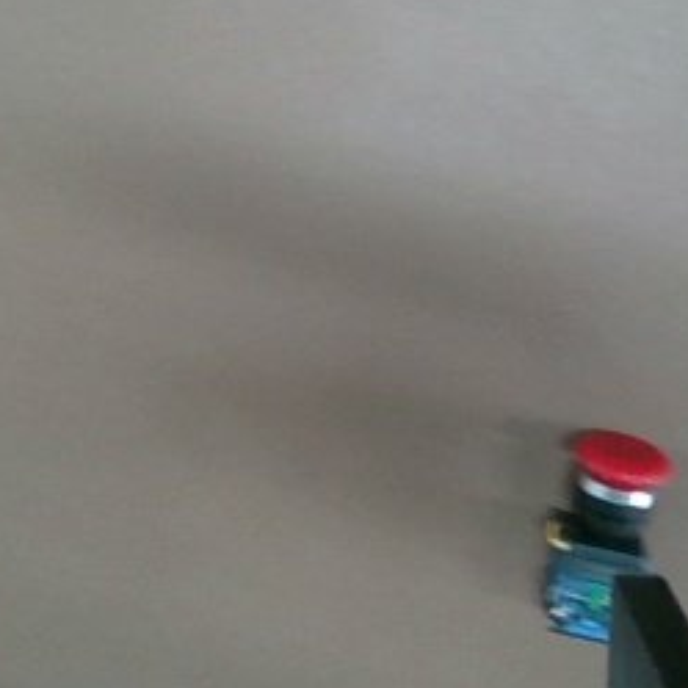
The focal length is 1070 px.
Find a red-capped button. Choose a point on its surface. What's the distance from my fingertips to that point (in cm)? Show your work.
Where the fingertips would meet: at (306, 600), depth ≈ 16.4 cm
Red-capped button: at (625, 462), depth ≈ 41.9 cm
Forward = object depth − fingertip depth = 41.9 − 16.4 = 25.5 cm
Right of the fingertips ≈ 10.8 cm
Down from the fingertips ≈ 3.9 cm
Distance = √(forward² + right² + down²) = √(25.5² + 10.8² + 3.9²) = 28.0 cm
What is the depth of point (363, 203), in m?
0.440
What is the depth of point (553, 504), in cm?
44.7
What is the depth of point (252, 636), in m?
0.468
